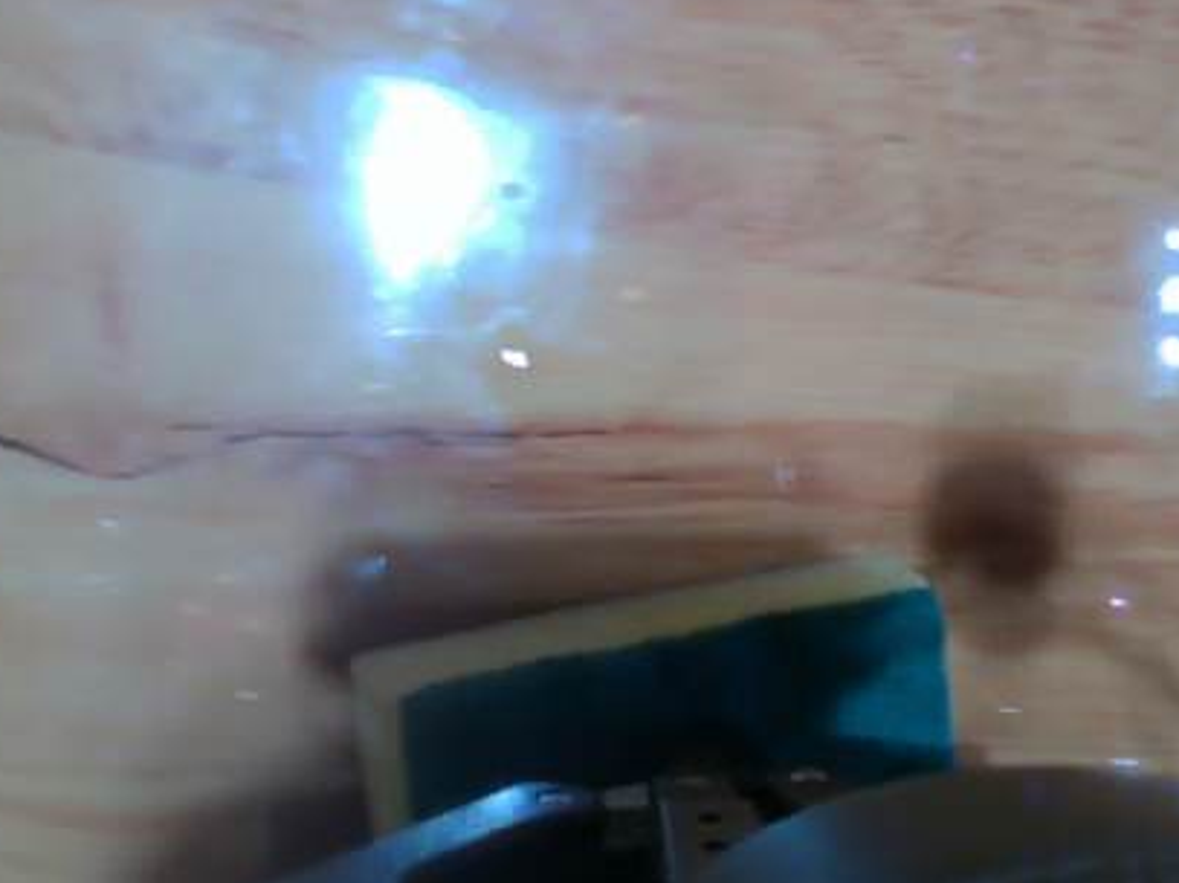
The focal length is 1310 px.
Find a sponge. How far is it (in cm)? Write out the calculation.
Location: (766, 673)
Edges: (361, 723), (942, 661)
Span in pixels = √((942 − 361)² + (723 − 661)²) = 584 px
True span ≈ 9.1 cm
Depth = focal length × true span / span in pixels = 1310 × 9.1 / 584 = 20.4 cm
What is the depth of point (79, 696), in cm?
23.5
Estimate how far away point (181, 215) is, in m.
0.23
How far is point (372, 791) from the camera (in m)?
0.21
